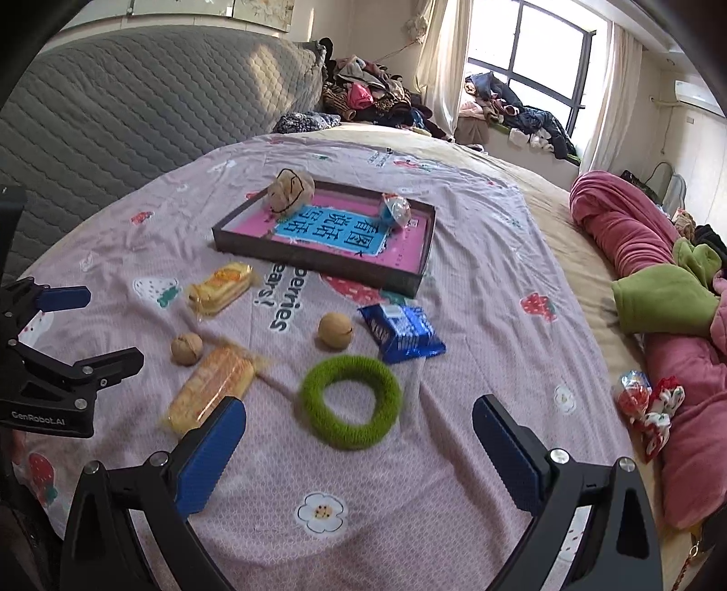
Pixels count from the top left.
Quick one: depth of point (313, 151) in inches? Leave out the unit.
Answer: 28.4
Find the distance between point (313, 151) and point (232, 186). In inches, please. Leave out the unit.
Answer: 12.7
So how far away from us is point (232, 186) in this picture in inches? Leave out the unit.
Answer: 20.4
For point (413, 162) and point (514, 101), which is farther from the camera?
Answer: point (514, 101)
